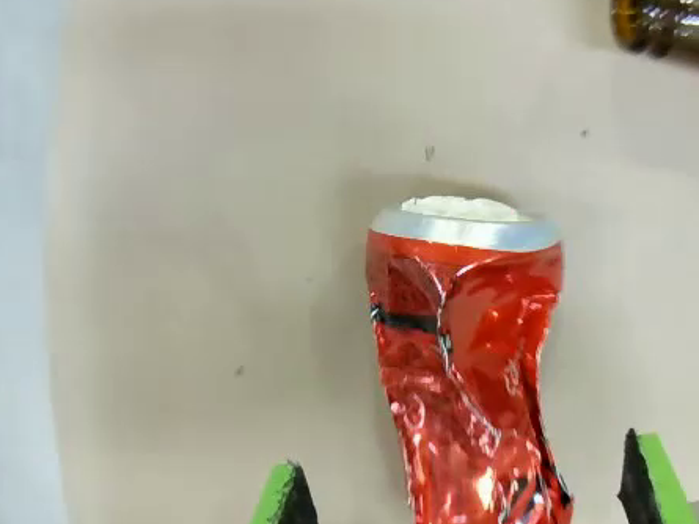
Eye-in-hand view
- Give an estimate of the distance between the spot at pixel column 687, row 248 and the spot at pixel column 332, row 323. Report lengths in meters.
= 0.129
- Quick one: the spot at pixel column 99, row 430 or the spot at pixel column 555, row 47, which is farther out from the camera?
= spot at pixel column 99, row 430
- With the spot at pixel column 332, row 323 as zero, what's the depth of the spot at pixel column 13, row 294 (meters)?
= 0.904
- Check whether the distance from the camera to the spot at pixel column 118, row 163 is below 0.4 m. Write 1 for yes and 0 for no.
= 1
